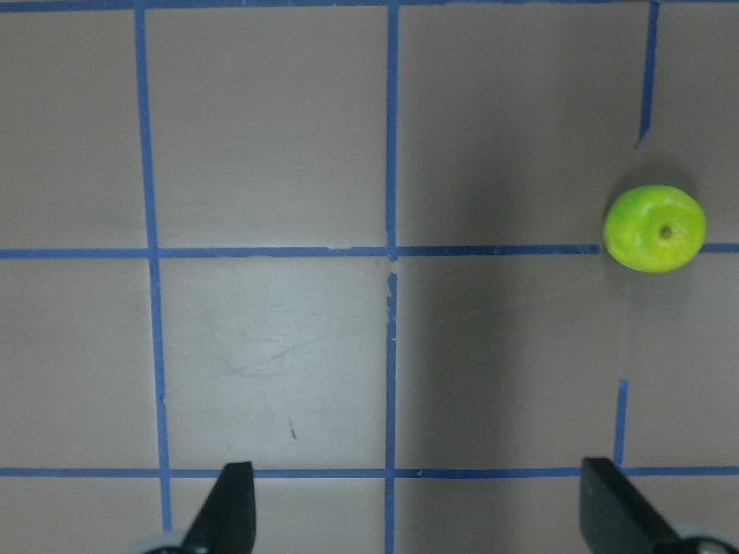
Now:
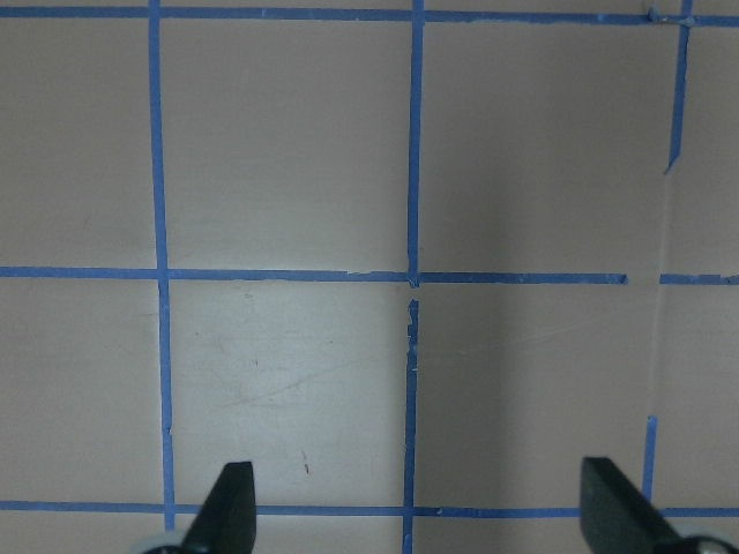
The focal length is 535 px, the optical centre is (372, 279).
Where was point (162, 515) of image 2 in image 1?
[157, 479]
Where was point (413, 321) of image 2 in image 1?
[393, 293]
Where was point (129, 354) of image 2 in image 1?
[124, 329]
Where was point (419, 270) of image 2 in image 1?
[397, 245]
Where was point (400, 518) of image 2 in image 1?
[382, 480]
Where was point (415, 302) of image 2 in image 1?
[394, 276]
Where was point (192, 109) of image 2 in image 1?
[175, 92]
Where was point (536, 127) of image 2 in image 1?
[507, 104]
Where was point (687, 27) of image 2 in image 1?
[657, 3]
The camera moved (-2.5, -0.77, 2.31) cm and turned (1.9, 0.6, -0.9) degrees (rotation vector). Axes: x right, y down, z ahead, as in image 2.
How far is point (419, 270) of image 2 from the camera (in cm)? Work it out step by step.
Match in image 1: (397, 245)
Lens distortion: small
Corrected for the turn = (397, 245) rotated by (-1.9, -0.6, 0.9) degrees = (392, 263)
Shift in x = 392 - 419 = -27 px
Pixels from centre = 392 - 372 = 20 px
Depth = (focal length * move right - pixels from centre * move ahead) / shift = (535 * (-2.5) - 20 * 2.31) / (-27) = (-1337.5 - 46.2) / (-27) = -1383.7 / (-27) = 51.2 cm
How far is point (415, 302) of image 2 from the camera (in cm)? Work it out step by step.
Match in image 1: (394, 276)
Lens distortion: small
Corrected for the turn = (394, 276) rotated by (-1.9, -0.6, 0.9) degrees = (388, 294)
Shift in x = 388 - 415 = -27 px
Pixels from centre = 388 - 372 = 16 px
Depth = (focal length * move right - pixels from centre * move ahead) / shift = (535 * (-2.5) - 16 * 2.31) / (-27) = (-1337.5 - 36.96) / (-27) = -1374.46 / (-27) = 50.9 cm
